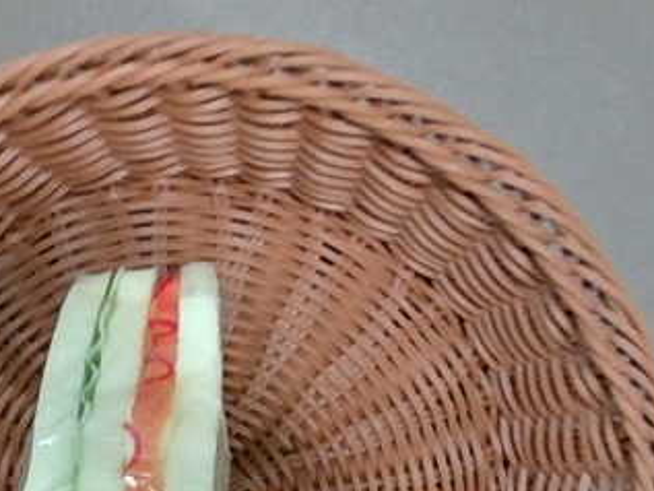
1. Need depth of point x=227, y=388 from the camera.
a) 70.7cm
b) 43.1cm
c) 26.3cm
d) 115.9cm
c
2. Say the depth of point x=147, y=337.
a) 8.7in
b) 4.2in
a
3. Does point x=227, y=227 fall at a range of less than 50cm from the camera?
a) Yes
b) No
a
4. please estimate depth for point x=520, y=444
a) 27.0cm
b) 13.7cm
a
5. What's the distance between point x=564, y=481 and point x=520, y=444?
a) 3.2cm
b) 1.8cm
b
